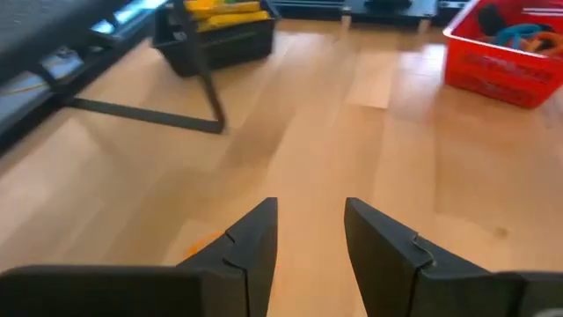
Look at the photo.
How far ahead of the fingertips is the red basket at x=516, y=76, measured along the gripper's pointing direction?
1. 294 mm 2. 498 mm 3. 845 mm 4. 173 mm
4
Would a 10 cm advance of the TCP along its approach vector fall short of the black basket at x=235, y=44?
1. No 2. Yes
2
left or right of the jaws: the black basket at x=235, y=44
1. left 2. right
1
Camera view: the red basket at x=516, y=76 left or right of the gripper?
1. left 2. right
2
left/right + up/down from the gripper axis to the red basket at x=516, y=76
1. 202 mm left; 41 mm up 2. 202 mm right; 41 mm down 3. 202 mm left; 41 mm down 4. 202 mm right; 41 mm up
4
